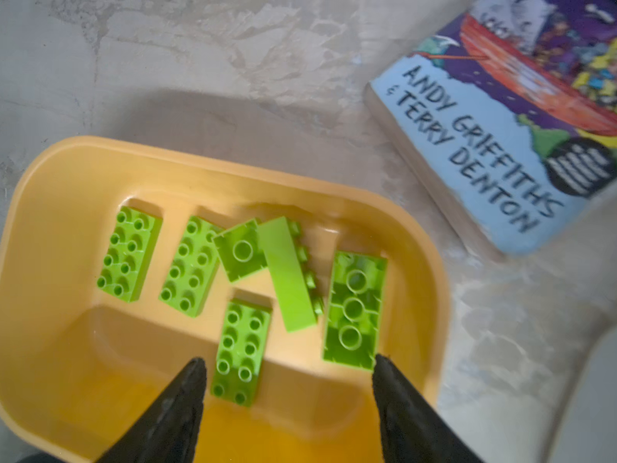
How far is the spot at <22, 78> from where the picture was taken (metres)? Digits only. 0.224
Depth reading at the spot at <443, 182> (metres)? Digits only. 0.158
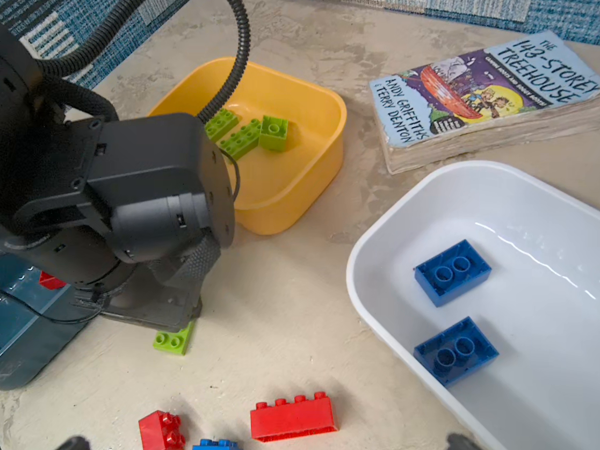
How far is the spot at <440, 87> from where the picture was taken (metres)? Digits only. 0.431
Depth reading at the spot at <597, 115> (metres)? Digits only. 0.374
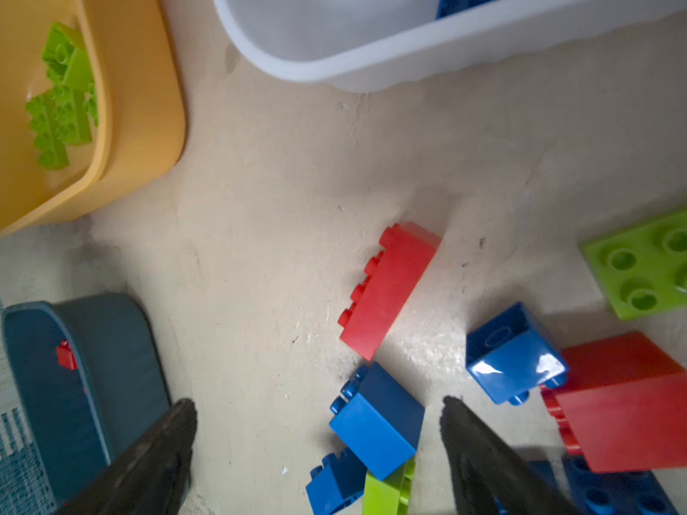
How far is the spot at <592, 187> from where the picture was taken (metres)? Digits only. 0.132
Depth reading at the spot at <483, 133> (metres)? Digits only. 0.142
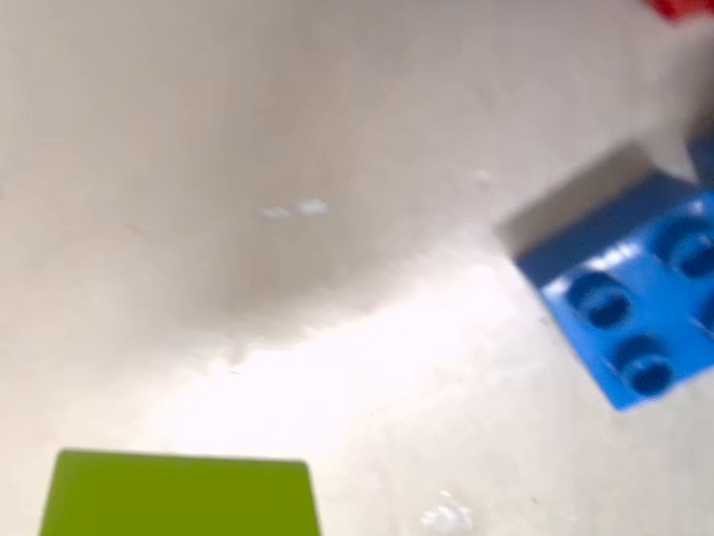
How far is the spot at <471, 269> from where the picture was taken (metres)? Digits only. 0.155
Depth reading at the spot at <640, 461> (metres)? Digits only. 0.171
